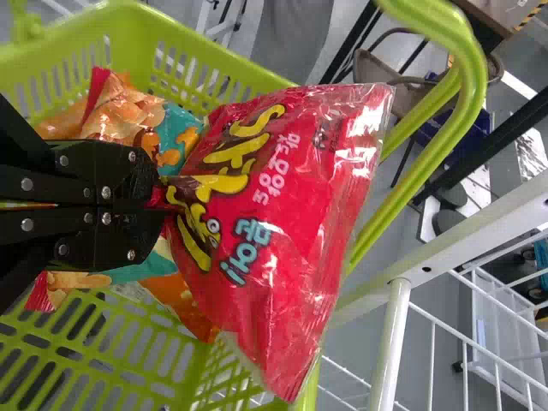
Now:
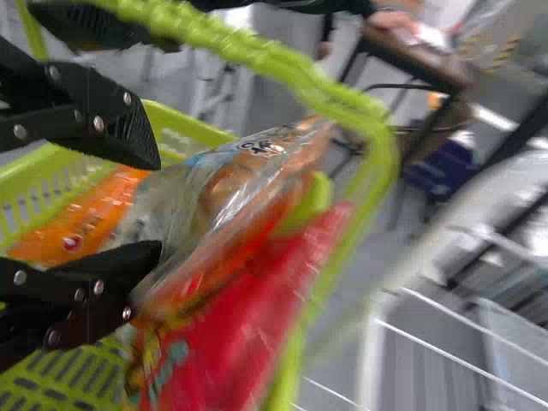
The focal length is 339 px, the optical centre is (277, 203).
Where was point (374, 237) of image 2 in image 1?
[373, 194]
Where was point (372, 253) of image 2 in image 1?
[368, 210]
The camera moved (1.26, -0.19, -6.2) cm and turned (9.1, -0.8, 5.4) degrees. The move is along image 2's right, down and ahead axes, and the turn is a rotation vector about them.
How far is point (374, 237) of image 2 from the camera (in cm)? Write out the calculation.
In image 1: (373, 194)
Lens distortion: small
Without the rotation = (373, 194) rotated by (-9.1, 0.8, -5.4) degrees = (380, 239)
Disparity in x = 380 - 374 = 6 px, too small to triangulate
Depth by eye ≈ 186.8 cm
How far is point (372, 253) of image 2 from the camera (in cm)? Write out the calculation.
In image 1: (368, 210)
Lens distortion: small
Without the rotation = (368, 210) rotated by (-9.1, 0.8, -5.4) degrees = (377, 255)
Disparity in x = 377 - 372 = 5 px, too small to triangulate
Depth by eye ≈ 178.3 cm
